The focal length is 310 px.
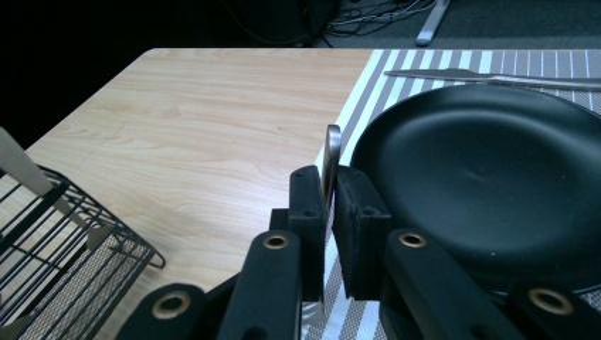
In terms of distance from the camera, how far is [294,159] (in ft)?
1.119

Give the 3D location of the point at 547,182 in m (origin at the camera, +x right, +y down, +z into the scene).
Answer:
(0.198, 0.010, 0.244)

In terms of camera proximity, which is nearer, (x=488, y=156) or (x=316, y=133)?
(x=488, y=156)

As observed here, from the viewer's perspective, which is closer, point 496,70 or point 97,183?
point 496,70

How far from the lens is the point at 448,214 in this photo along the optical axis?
0.248m

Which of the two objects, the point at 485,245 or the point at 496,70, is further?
the point at 496,70

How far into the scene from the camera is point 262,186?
327 millimetres

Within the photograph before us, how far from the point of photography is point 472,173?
0.873 ft

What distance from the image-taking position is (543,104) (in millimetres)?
274

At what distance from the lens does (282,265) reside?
0.062 meters

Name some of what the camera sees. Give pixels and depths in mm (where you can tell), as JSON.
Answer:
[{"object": "black wire basket", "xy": [64, 241]}, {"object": "fork", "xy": [330, 145]}, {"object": "black plate", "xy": [489, 170], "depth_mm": 264}, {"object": "knife", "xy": [496, 77], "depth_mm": 340}]

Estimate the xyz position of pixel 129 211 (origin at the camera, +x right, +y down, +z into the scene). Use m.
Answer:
(-0.194, 0.048, 0.350)

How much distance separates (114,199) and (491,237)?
1.294ft

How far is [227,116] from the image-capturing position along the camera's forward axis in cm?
42.5

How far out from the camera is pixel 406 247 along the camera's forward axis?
6.6cm

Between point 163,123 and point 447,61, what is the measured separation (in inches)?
15.61

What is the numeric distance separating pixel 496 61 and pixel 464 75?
4.8 cm

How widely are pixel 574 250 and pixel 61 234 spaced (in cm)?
48.3
